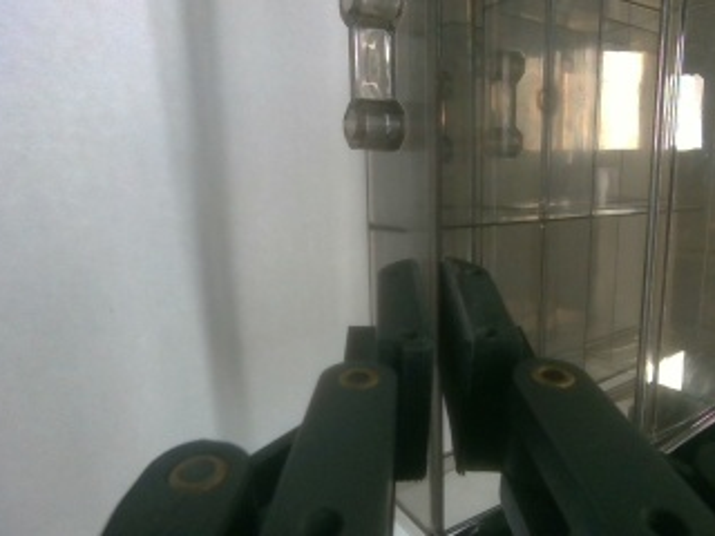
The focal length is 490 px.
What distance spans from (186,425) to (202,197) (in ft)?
0.272

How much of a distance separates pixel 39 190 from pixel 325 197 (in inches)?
3.68

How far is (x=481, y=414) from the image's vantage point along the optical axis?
0.078m

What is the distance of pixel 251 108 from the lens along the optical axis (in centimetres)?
17.5

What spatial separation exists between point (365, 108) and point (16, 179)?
0.365 ft

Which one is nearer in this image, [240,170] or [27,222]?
[27,222]

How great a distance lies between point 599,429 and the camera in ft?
0.190

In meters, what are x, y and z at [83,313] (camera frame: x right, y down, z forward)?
(-0.087, 0.015, 0.159)

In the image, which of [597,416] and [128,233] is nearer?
[597,416]

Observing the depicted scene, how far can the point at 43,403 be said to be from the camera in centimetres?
15.7

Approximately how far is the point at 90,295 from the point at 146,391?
0.126 feet

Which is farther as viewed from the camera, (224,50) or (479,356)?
(224,50)

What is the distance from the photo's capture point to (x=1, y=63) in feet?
0.459

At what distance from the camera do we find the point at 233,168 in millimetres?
175

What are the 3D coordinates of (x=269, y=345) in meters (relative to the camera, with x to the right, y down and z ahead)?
(-0.034, 0.030, 0.192)

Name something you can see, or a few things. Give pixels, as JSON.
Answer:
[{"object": "clear latch", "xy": [374, 77]}, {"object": "box", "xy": [604, 202]}]

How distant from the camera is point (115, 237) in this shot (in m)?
0.160

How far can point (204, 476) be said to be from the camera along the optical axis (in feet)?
0.182
